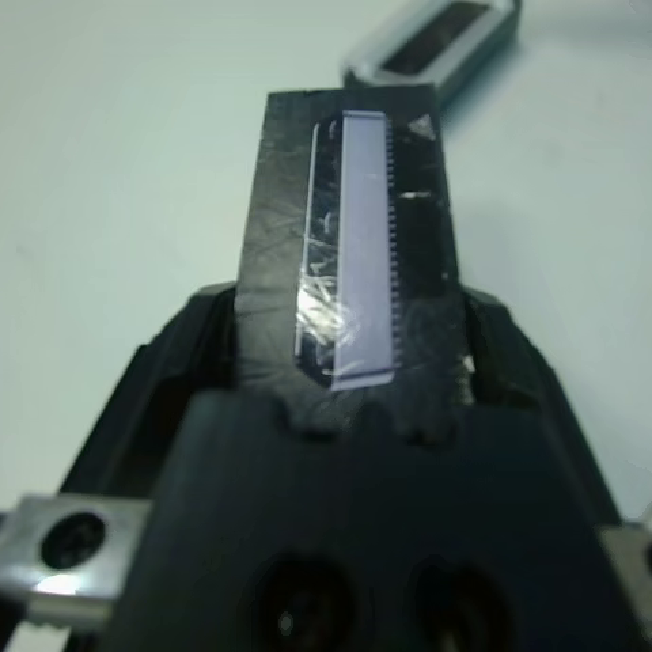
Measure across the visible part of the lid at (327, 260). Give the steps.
Real size ~ 5.2 cm
Edge pixels: (240, 264), (453, 256)
Size in pixels = sqrt((453 - 240)**2 + (264 - 256)**2) = 213 px
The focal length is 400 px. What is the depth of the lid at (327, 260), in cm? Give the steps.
Distance from the camera = focal length * real size / size in pixels = 400 * 5.2 / 213 = 9.8 cm
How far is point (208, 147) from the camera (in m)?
0.22
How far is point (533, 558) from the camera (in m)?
0.04
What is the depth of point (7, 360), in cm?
16.2
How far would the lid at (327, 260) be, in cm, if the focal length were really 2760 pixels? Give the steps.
Distance from the camera = focal length * real size / size in pixels = 2760 * 5.2 / 213 = 67.4 cm
